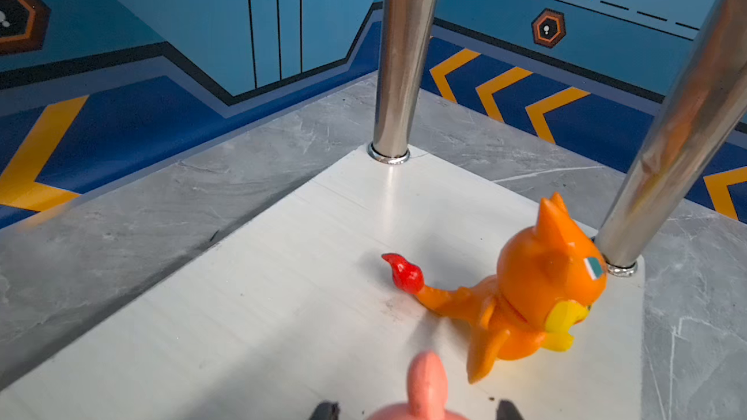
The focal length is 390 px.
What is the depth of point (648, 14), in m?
0.469
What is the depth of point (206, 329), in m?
0.154
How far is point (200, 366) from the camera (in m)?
0.142
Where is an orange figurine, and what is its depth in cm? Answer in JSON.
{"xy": [523, 309], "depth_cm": 14.6}
